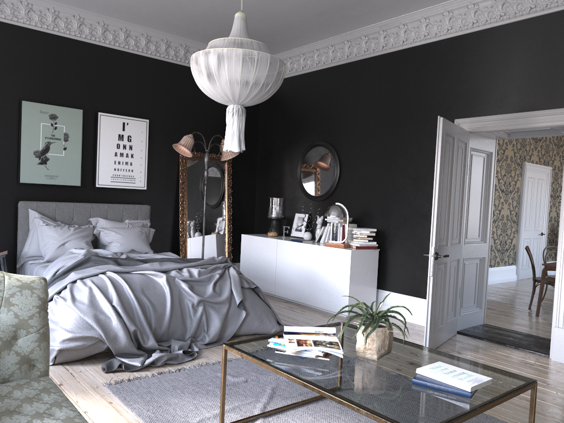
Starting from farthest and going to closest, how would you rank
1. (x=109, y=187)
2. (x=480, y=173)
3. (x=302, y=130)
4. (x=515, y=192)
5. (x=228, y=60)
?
(x=515, y=192) → (x=302, y=130) → (x=109, y=187) → (x=480, y=173) → (x=228, y=60)

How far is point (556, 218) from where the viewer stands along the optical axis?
11.7 metres

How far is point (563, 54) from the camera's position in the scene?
16.1 feet

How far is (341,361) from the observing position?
280 centimetres

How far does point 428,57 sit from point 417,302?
10.1 ft

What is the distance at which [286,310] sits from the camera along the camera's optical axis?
6.56m

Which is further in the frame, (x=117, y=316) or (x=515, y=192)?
(x=515, y=192)

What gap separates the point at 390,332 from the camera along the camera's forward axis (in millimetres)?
2878

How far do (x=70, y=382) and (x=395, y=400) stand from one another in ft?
8.63

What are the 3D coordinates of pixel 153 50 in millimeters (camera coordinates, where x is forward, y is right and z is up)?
(7330, -1922, 2565)

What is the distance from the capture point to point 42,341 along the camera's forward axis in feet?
9.05

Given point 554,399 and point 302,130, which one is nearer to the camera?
point 554,399

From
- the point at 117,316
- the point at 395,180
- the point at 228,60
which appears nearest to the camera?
the point at 228,60

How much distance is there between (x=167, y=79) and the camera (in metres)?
7.57

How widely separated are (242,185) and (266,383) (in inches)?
201

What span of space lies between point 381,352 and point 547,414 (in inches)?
66.2

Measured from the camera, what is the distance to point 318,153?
7.54 meters

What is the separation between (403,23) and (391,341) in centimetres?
479

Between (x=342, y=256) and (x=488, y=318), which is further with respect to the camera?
(x=488, y=318)

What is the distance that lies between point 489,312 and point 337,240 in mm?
2482

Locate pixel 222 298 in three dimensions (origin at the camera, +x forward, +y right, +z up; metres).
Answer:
(5.04, -0.62, -0.79)

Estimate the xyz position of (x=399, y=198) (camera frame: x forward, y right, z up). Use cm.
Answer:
(641, 154, 30)

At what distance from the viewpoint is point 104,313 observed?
428 centimetres
